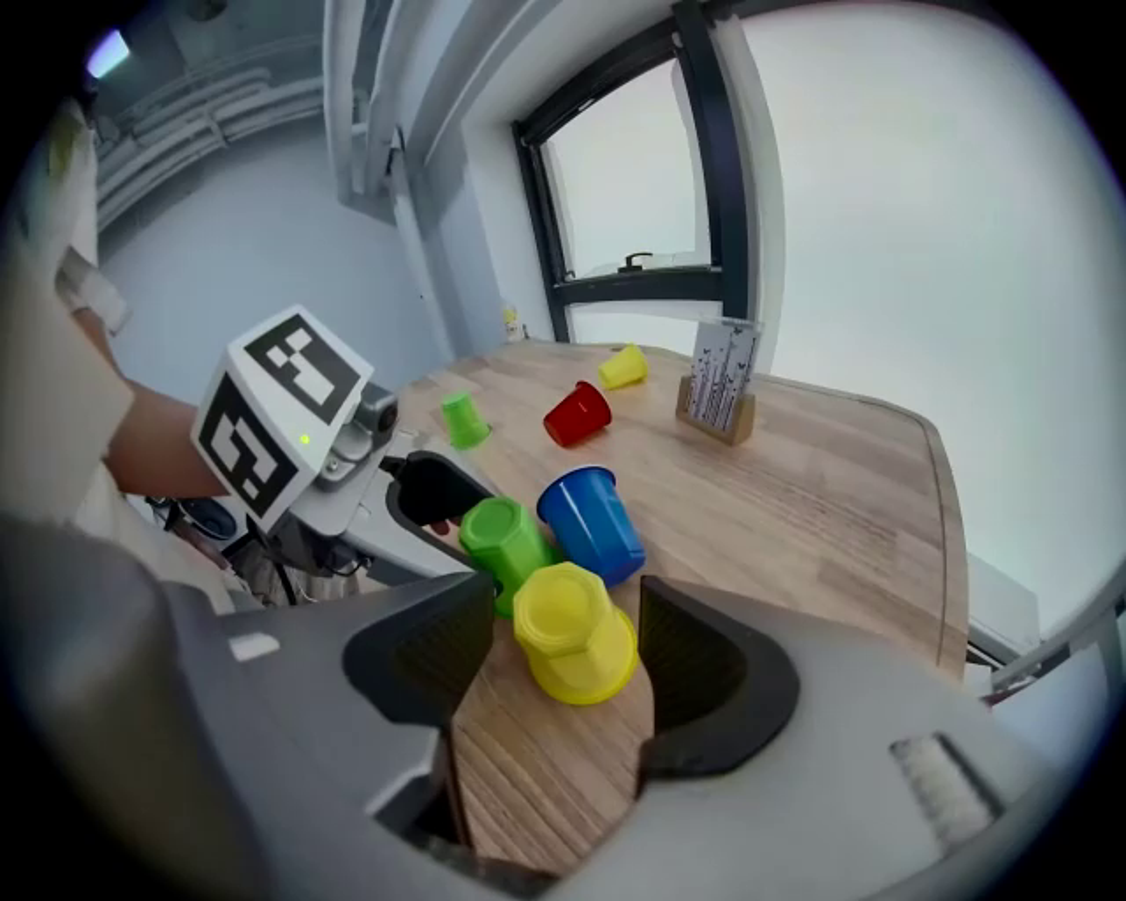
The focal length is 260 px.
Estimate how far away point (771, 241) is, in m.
0.513
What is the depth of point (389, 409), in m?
0.140
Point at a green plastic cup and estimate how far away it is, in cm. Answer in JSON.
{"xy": [498, 534], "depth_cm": 15.9}
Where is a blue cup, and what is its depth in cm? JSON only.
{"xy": [581, 505], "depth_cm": 19.1}
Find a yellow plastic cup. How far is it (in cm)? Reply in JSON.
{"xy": [576, 639], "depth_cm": 10.0}
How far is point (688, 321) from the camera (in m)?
0.833
